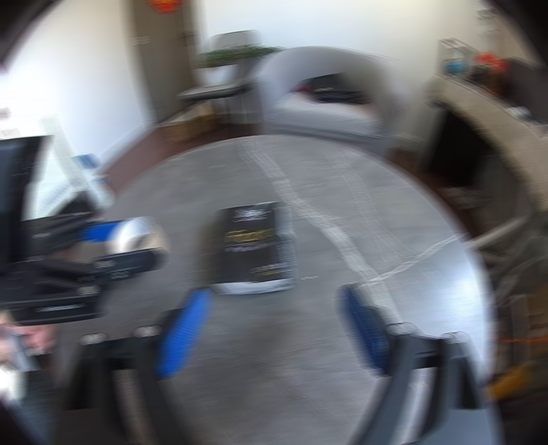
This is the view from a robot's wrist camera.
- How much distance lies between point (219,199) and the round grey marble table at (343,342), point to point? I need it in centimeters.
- 18.3 cm
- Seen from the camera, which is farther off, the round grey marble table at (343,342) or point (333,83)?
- point (333,83)
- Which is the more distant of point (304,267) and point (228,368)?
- point (304,267)
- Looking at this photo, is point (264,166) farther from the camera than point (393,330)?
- yep
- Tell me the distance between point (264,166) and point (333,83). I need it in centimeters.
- 110.0 cm
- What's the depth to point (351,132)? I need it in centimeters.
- 83.0 cm
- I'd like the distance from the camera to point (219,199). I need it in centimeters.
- 22.3 cm
